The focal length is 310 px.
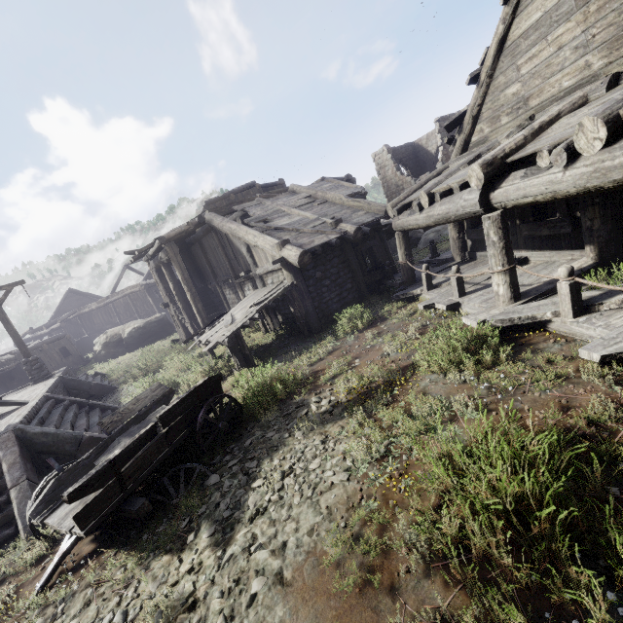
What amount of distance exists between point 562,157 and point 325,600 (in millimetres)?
5730

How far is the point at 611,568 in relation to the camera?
2.21 metres

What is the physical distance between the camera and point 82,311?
1380 inches

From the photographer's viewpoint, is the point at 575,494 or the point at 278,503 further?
the point at 278,503

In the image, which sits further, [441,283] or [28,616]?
[441,283]

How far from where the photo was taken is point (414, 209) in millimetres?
8312

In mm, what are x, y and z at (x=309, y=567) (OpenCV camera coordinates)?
(-24, 2507, 3057)

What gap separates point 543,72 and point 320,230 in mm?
6735

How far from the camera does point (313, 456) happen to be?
15.1 feet

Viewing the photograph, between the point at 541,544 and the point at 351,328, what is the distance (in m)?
7.03

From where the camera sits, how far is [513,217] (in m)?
8.03

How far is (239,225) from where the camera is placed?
480 inches

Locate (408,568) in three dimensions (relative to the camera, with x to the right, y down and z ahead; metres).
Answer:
(0.83, 2.22, 2.68)

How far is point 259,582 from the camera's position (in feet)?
10.1

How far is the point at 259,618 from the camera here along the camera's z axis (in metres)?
2.79

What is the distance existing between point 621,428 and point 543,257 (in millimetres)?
5524

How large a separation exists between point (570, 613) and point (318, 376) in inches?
205

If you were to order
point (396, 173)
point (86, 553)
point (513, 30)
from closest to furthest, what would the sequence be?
1. point (86, 553)
2. point (513, 30)
3. point (396, 173)

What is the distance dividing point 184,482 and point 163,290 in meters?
14.0

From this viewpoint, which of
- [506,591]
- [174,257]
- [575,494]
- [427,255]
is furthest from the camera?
[427,255]

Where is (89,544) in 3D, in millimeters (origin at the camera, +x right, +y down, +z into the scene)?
(-3163, 3315, 4430)

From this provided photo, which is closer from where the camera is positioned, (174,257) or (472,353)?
(472,353)

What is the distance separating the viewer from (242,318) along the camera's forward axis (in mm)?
9594
